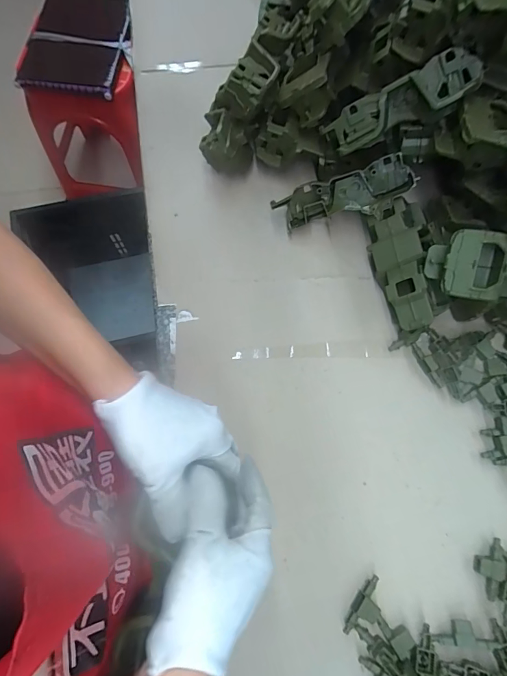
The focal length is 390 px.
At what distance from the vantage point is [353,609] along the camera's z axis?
0.45m

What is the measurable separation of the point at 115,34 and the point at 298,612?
1.28 metres

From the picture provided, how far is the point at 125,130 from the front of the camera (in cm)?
104.8

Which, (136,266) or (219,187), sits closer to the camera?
(219,187)

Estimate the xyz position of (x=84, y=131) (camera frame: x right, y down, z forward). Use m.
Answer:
(-0.637, -0.777, 1.477)

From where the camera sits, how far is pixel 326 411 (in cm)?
52.3

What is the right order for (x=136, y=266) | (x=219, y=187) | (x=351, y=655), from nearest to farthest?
1. (x=351, y=655)
2. (x=219, y=187)
3. (x=136, y=266)

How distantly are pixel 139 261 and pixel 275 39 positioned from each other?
908 mm

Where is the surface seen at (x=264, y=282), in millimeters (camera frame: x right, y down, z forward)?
(16, -81, 573)

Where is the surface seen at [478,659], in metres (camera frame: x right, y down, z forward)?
(0.254, 0.363, 0.442)

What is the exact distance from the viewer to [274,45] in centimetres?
54.4

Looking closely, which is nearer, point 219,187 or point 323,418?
point 323,418

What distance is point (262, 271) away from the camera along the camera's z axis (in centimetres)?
57.6

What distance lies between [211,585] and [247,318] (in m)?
0.36

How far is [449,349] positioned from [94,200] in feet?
3.12

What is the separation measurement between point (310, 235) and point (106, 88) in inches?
28.51

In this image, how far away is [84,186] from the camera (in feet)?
3.91

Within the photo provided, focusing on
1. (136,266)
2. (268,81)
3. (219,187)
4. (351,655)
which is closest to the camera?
(351,655)

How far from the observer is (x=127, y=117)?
101.8cm

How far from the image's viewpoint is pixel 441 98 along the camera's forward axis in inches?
17.75

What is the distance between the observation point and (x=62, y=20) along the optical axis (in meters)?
1.00

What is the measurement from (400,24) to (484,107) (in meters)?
0.14
